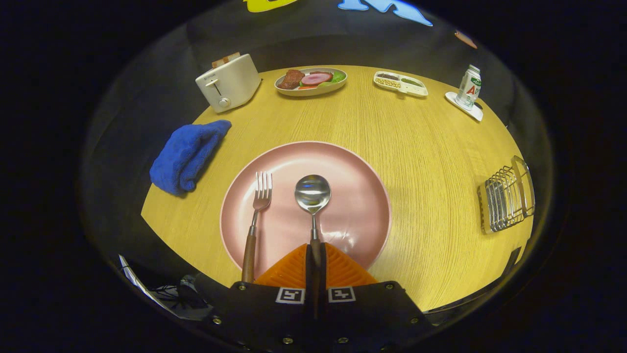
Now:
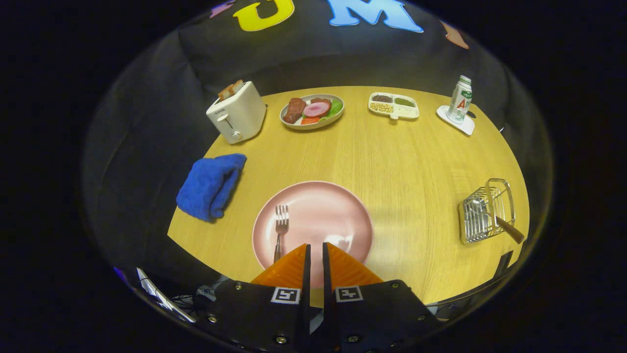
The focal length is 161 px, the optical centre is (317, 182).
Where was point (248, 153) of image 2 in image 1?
[233, 120]
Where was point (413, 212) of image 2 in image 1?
[432, 189]
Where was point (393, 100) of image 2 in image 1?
[399, 79]
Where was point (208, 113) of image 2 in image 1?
[198, 79]
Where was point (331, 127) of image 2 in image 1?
[332, 95]
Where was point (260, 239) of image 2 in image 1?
[231, 216]
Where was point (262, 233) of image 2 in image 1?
[235, 209]
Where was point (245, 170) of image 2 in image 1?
[227, 137]
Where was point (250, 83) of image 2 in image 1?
[247, 55]
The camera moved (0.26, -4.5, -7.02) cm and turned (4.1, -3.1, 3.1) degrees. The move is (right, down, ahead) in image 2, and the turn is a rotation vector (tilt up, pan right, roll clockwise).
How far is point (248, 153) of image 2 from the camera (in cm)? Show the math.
In image 1: (233, 120)
Lens distortion: too large to triangulate
Depth by eye ~ 43.2 cm
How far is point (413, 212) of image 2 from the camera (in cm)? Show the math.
In image 1: (432, 189)
Lens distortion: too large to triangulate
Depth by eye ~ 24.4 cm
